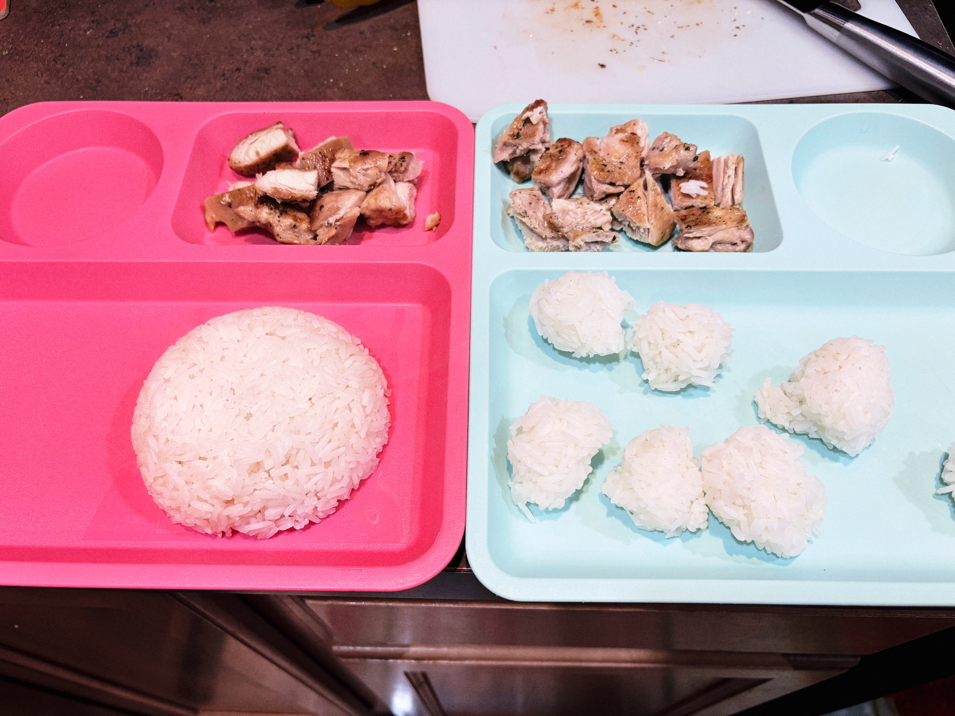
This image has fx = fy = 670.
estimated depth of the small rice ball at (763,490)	21.8 centimeters
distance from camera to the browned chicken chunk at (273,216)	29.4 centimeters
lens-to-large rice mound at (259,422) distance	24.1 centimeters
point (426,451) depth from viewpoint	25.9 centimeters
